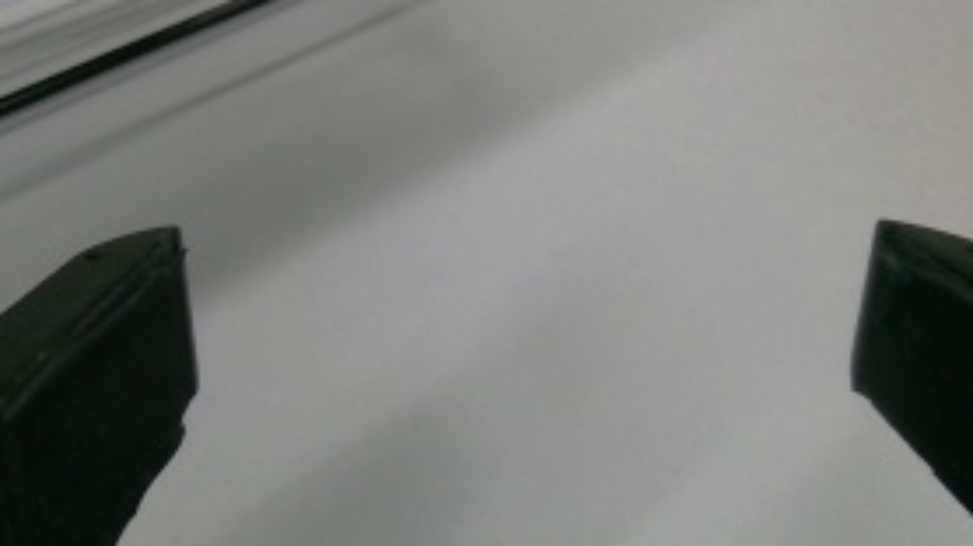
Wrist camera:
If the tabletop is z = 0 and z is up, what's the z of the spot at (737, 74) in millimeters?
0
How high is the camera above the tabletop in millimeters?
141
